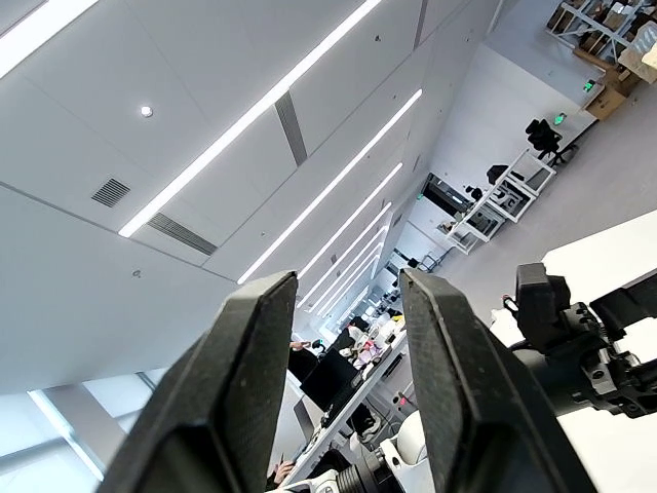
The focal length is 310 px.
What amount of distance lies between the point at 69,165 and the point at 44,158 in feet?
0.33

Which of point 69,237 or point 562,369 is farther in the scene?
point 69,237

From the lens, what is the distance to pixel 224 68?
176.0 centimetres

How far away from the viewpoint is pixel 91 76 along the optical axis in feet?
4.44

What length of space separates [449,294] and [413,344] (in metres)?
0.02

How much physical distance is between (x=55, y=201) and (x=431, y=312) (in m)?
2.11

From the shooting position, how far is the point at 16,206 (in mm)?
1454

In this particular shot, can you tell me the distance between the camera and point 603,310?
7.94 inches

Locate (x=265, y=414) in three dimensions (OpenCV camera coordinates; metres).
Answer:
(-0.018, 0.036, 0.073)

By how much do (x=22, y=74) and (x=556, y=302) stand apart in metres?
1.85

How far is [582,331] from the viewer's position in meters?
0.19

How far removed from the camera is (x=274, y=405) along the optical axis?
0.256 feet

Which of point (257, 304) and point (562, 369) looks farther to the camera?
point (562, 369)

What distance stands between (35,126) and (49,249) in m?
0.68

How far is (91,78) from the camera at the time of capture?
135.9 centimetres

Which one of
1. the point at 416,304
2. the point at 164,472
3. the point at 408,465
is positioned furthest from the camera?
the point at 408,465

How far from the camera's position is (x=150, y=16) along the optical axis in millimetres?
1372

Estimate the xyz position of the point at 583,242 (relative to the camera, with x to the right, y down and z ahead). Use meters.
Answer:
(0.521, -0.040, 0.674)

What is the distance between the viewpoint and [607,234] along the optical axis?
613 mm

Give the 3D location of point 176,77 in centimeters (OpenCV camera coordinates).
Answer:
(-85.4, -94.7, 161.0)

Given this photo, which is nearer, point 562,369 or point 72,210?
point 562,369

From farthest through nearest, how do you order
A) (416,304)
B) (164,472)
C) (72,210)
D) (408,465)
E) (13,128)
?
(72,210), (13,128), (408,465), (416,304), (164,472)

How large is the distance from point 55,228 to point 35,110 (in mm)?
630
